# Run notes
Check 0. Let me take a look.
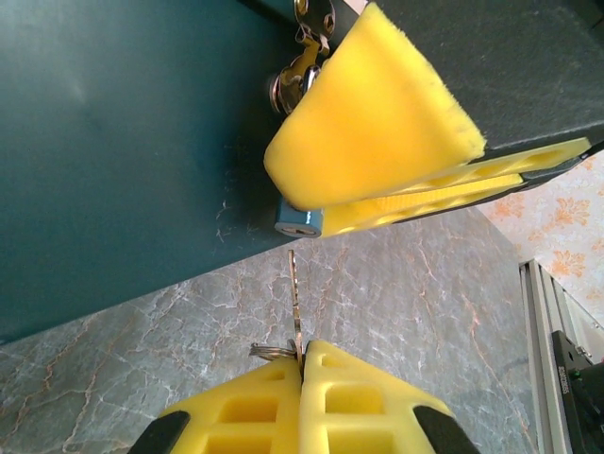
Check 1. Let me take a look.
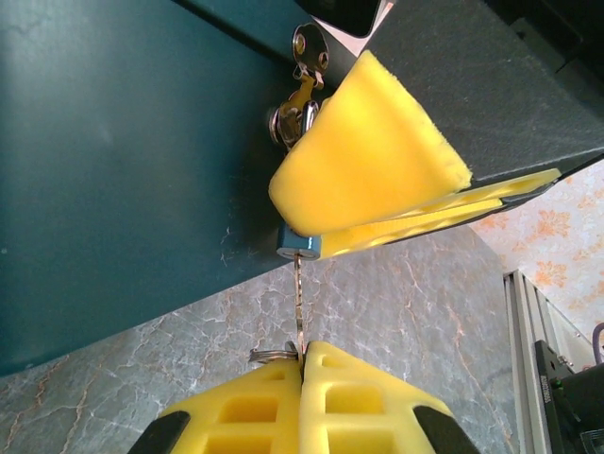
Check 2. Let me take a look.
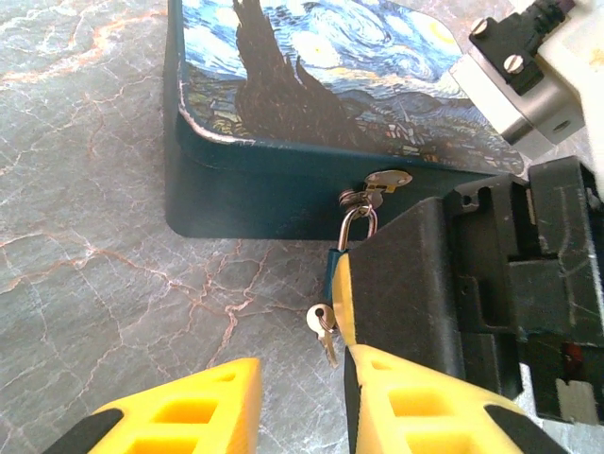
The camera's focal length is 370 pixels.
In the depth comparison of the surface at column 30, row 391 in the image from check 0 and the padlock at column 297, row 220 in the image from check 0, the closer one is the padlock at column 297, row 220 in the image from check 0.
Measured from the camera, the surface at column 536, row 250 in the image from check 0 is 657 millimetres away.
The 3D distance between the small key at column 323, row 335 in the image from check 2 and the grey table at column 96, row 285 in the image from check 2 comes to 104 millimetres.
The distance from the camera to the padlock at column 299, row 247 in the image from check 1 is 89 millimetres.
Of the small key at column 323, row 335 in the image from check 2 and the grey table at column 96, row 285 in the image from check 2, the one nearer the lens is the grey table.
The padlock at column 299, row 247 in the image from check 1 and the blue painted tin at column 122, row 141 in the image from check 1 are 45 millimetres apart.
